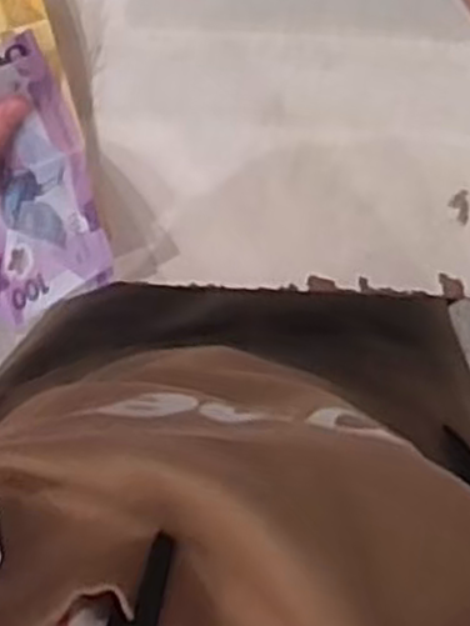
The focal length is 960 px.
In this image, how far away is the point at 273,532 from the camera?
0.254m

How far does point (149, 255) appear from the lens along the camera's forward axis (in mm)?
508

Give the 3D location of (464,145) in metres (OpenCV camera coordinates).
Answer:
(0.120, -0.089, 0.503)

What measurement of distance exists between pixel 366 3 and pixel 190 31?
0.093 metres

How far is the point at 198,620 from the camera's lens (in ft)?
0.844

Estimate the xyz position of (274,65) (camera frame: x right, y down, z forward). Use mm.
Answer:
(21, -131, 495)

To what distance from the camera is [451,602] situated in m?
0.252

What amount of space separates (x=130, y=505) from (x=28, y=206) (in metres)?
0.232

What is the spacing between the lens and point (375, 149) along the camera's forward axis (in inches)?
19.83

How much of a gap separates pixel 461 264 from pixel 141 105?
0.190m

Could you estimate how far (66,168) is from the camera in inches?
18.53

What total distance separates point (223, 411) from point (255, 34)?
23.4 centimetres

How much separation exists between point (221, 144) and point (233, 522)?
28.3 centimetres

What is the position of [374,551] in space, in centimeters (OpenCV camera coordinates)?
(3.5, 5.9, 25.6)

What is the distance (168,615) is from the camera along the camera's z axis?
0.253 m

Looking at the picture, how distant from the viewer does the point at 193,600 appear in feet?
0.859

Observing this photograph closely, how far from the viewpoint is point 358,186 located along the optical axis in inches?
20.01
